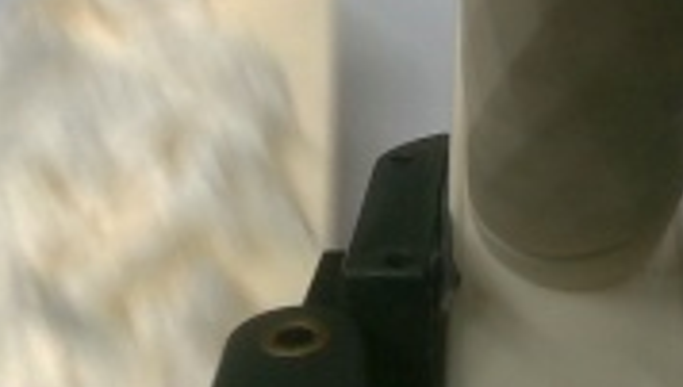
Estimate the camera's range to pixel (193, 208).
~21.8 centimeters
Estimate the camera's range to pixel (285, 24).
~26.7 centimeters
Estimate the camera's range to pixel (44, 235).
~21.9 centimeters
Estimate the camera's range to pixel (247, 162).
~22.7 centimeters
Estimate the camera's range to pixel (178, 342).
~20.0 centimeters
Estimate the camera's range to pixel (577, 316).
~8.2 centimeters
